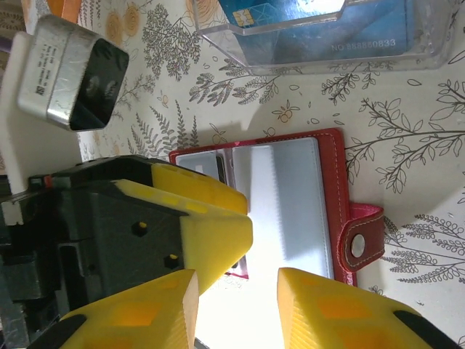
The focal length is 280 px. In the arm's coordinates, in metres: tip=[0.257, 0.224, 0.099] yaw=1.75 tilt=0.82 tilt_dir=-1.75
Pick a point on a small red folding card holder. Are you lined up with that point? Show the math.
Small red folding card holder: pixel (351, 223)
Where the gripper would land if lowered straight down: (344, 221)
Error right in the image ≈ 0.015 m
Error up in the image ≈ 0.010 m
Image right, in the arm's axes = (cos(yaw), sin(yaw)) = (cos(1.75), sin(1.75)) = (-0.178, 0.984)
Image up, in the arm's axes = (-sin(yaw), cos(yaw)) = (-0.984, -0.178)
Move = error right × image right + error up × image up = 0.015 × (-0.178, 0.984) + 0.010 × (-0.984, -0.178) = (-0.013, 0.013) m
Goal = tip + move = (0.257, 0.224) + (-0.013, 0.013) = (0.244, 0.237) m
Distance to move = √((-0.013)² + 0.013²) = 0.018 m
Lined up (within 0.02 m)? 0.018 < 0.02, so yes
